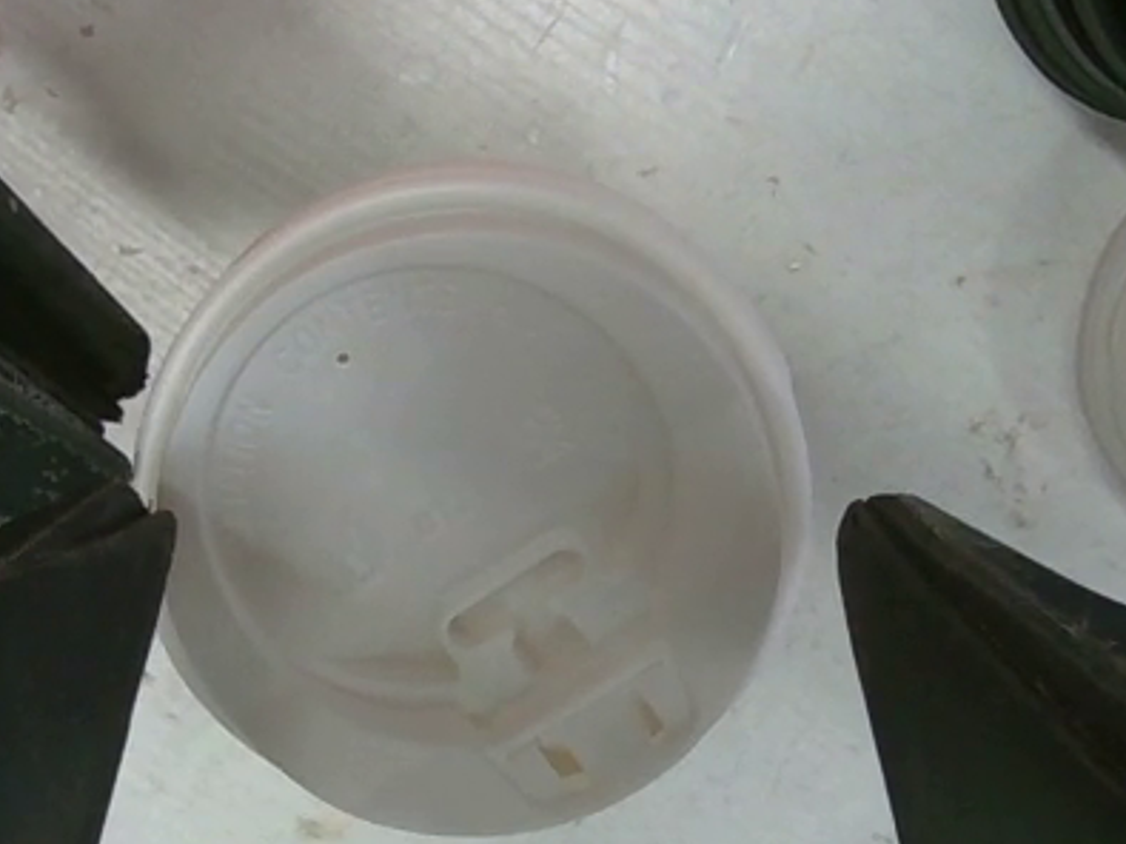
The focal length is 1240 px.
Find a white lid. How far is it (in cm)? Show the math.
Location: (474, 451)
Opposite edges: (245, 741), (694, 256)
Apparent size = sqrt((694 - 245)^2 + (741 - 256)^2) = 661 px
True size: about 8.3 cm
Distance = focal length * true size / apparent size = 1240 * 8.3 / 661 = 15.6 cm
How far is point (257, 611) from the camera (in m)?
0.157
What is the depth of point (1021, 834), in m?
0.097
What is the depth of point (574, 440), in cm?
15.1
